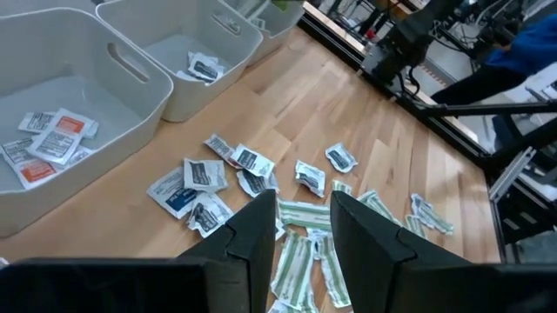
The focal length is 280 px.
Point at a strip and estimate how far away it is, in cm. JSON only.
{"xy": [291, 282], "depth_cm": 30.6}
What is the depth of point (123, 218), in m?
0.267
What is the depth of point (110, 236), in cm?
25.4
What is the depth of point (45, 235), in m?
0.232
